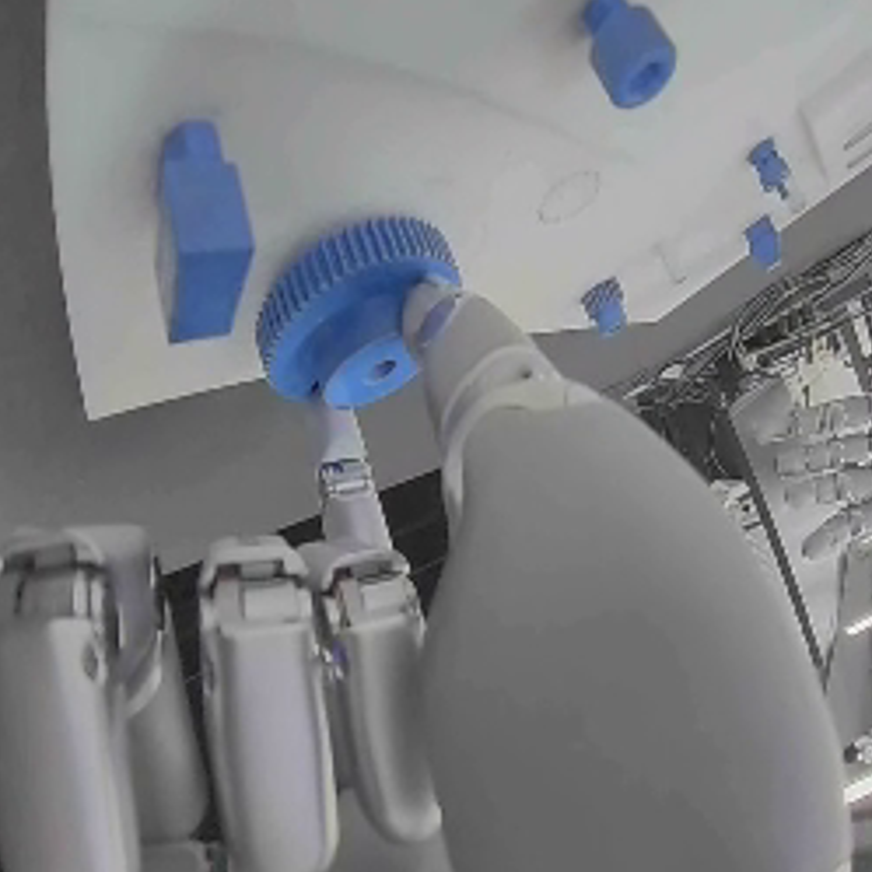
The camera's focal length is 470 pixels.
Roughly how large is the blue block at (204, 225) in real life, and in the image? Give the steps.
Physical span ≈ 3.2 cm
Endpoints: (199, 120), (211, 336)
Span in pixels = √((211 - 199)² + (336 - 120)²) = 216 px
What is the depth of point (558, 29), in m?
0.069
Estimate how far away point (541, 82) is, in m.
0.081
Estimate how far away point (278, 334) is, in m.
0.122
